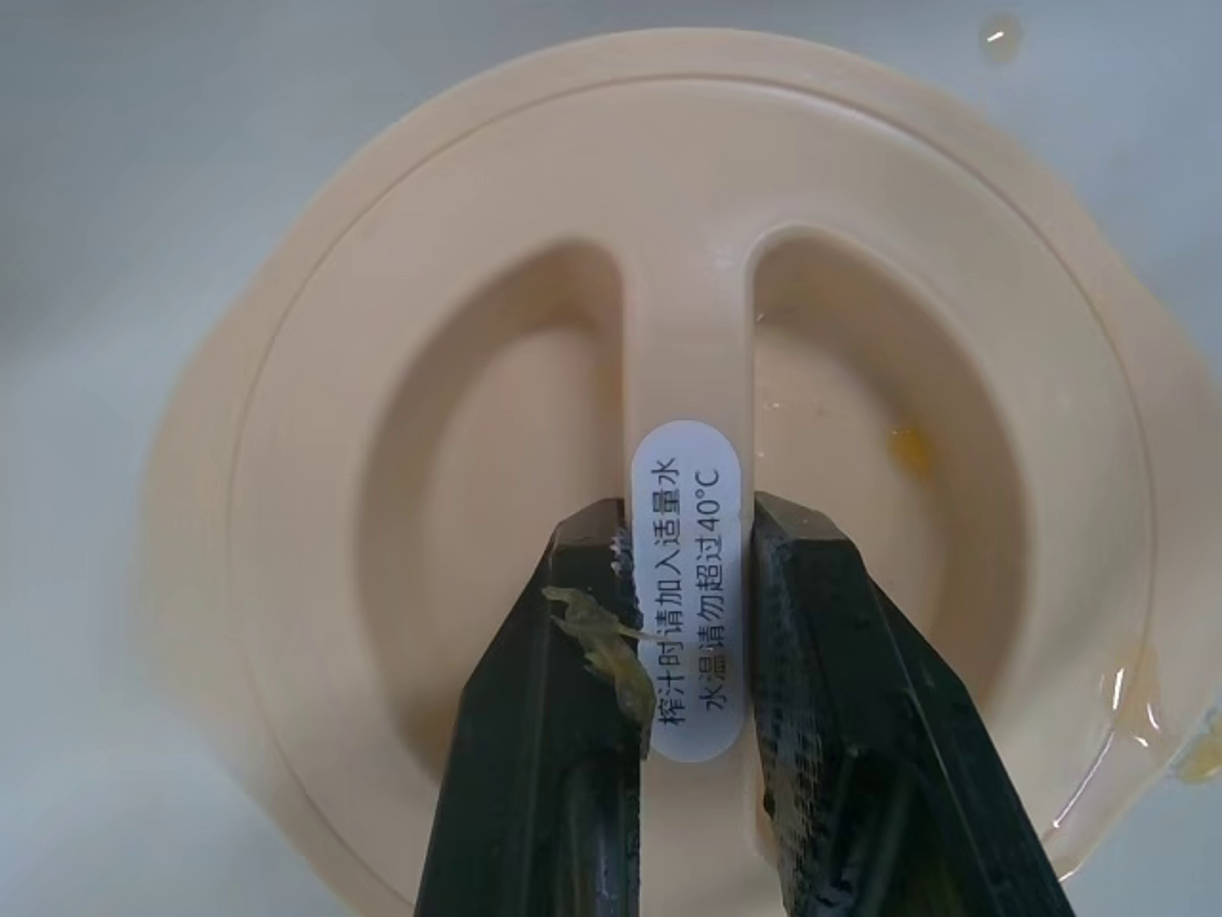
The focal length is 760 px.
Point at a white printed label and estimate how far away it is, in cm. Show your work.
Position in the image: (684, 467)
Opposite edges: (684, 421), (692, 761)
Size in pixels = √((692 - 684)² + (761 - 421)²) = 340 px
Physical size ≈ 4.1 cm
Depth = focal length × physical size / size in pixels = 760 × 4.1 / 340 = 9.2 cm
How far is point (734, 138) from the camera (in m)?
0.096
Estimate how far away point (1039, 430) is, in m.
0.094
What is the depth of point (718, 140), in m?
0.096
